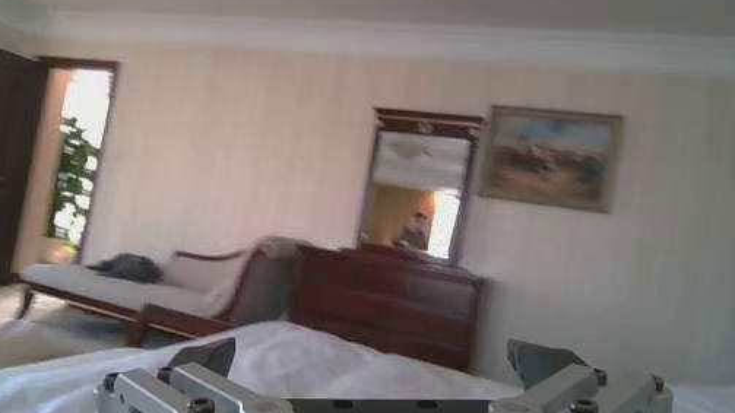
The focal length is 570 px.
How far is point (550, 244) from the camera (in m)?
3.48
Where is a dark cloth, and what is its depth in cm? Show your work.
Location: (127, 266)
Edges: (100, 262), (161, 272)
Size in the image = √((161 - 100)² + (272 - 262)²) = 62 px
Physical size ≈ 43.4 cm
Depth = focal length × physical size / size in the image = 570 × 43.4 / 62 = 399.0 cm
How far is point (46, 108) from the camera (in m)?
4.95
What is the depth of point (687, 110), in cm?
330.9
